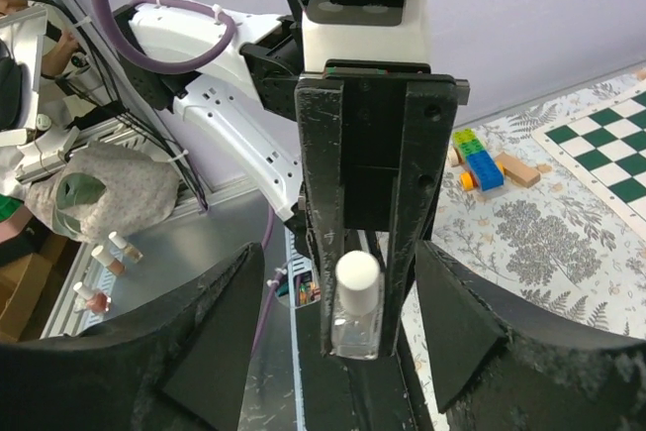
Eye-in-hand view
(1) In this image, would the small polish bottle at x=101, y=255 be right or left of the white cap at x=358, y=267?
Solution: Left.
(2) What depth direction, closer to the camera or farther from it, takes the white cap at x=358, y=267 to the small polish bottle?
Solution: Farther.
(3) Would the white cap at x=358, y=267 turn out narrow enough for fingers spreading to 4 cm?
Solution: Yes.
